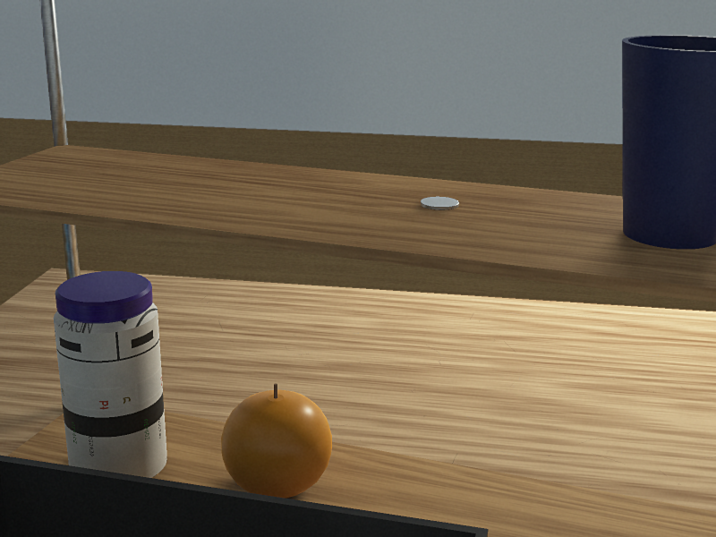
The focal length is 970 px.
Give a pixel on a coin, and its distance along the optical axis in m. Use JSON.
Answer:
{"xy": [439, 203], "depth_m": 0.584}

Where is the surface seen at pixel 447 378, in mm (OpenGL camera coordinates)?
(79, -98, -863)

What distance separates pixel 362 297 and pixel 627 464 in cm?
39.1

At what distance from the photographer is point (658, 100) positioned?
487 mm

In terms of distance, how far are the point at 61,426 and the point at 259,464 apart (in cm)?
21.1

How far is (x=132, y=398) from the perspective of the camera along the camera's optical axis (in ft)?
2.137

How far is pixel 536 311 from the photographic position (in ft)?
3.325

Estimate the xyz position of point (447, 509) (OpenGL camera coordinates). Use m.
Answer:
(0.061, -0.164, -0.658)

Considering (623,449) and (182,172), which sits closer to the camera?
(182,172)

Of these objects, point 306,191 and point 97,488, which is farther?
point 306,191

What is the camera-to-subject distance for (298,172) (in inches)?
26.02

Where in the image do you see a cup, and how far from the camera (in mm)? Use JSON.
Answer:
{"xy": [669, 140], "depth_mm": 491}

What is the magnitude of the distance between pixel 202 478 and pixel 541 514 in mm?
238

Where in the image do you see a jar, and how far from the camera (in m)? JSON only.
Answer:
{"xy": [111, 373], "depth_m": 0.639}

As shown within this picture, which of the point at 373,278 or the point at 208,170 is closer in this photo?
the point at 208,170

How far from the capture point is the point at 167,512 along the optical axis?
56.4 centimetres

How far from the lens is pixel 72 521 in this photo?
584 millimetres

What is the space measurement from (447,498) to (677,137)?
30.6 cm

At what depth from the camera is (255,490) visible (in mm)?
645

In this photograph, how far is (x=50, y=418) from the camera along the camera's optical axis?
0.786 metres
